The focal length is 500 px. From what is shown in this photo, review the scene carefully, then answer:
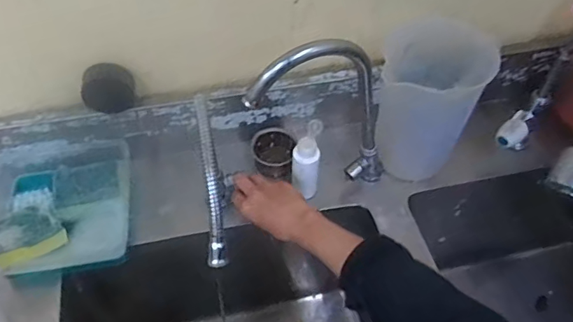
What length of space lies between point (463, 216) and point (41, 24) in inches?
28.73

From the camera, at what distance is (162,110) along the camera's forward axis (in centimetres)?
74.4

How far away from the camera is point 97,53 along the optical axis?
0.714 metres

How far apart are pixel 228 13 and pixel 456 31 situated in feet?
1.073

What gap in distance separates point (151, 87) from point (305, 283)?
0.508m

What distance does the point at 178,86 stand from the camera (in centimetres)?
75.8

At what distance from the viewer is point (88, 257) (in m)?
0.682

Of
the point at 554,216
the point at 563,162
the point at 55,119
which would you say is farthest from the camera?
the point at 554,216

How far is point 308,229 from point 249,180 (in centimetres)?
11.4

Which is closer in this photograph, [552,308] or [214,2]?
[214,2]

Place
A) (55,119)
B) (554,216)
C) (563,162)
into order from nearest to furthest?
1. (563,162)
2. (55,119)
3. (554,216)

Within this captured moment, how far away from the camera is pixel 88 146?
2.511 ft

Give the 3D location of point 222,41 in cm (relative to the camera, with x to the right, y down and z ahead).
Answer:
(-9.4, -17.6, 73.7)

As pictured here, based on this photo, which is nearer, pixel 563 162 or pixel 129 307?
pixel 563 162

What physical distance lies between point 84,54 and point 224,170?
0.266m

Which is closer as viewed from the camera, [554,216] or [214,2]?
[214,2]

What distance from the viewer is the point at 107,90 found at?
0.692 m

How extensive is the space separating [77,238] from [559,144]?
29.77 inches

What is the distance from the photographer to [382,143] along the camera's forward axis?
0.784 metres

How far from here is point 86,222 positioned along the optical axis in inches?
28.20

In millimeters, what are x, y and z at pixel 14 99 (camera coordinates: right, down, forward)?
(-392, -88, 723)

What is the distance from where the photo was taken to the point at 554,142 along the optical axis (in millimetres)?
809

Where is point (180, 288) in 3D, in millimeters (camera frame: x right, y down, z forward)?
(-191, 230, 905)
